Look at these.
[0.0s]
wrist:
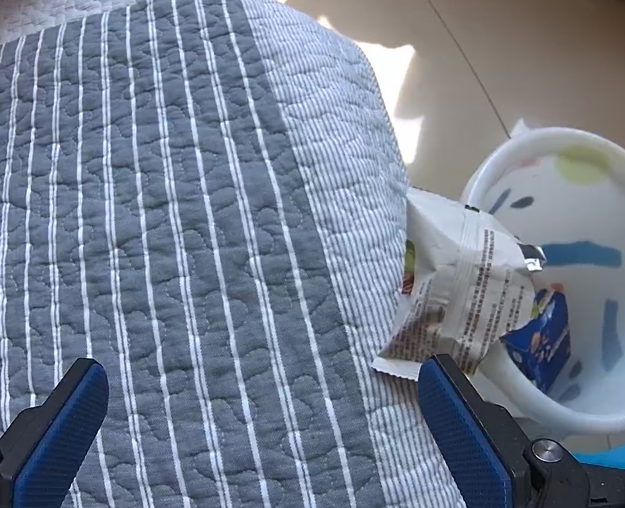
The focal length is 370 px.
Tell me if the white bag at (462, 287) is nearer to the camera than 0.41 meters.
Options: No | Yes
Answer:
Yes
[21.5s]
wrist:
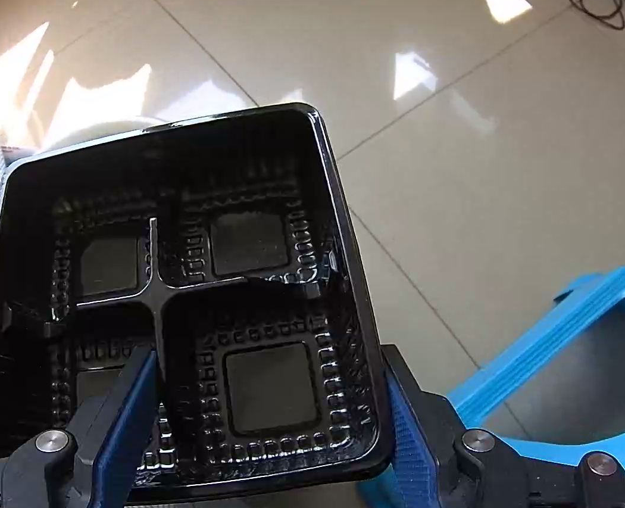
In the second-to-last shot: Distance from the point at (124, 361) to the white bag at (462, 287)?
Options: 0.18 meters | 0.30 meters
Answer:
0.18 meters
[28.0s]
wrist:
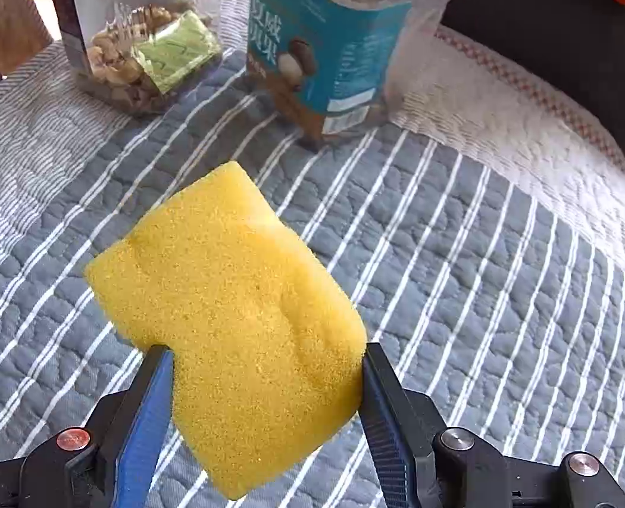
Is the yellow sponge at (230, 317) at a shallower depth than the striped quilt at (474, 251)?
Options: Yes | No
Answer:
Yes
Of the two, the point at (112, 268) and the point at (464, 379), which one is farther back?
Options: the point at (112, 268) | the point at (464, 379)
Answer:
the point at (464, 379)
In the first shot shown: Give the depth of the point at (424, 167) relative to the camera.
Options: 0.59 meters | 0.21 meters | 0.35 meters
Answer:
0.59 meters
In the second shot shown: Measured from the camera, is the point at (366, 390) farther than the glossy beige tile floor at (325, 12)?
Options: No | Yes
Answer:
No
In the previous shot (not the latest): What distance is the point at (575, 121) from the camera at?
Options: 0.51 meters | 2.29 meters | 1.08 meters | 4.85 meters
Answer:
0.51 meters
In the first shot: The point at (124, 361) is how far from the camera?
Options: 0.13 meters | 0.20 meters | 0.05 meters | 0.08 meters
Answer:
0.20 meters
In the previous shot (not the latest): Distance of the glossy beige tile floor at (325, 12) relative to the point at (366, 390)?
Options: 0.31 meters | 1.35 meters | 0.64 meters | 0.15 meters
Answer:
0.64 meters
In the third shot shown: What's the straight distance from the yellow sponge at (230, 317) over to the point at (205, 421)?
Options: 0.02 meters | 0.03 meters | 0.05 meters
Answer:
0.03 meters
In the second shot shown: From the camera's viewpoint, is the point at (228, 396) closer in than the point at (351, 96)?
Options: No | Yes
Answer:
Yes
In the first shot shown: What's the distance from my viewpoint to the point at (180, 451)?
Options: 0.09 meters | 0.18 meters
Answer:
0.18 meters
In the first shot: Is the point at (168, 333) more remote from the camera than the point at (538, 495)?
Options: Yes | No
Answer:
Yes
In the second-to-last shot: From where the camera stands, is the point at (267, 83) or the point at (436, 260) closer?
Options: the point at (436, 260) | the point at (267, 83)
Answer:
the point at (436, 260)
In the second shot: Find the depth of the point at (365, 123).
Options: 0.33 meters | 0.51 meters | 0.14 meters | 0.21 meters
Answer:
0.51 meters
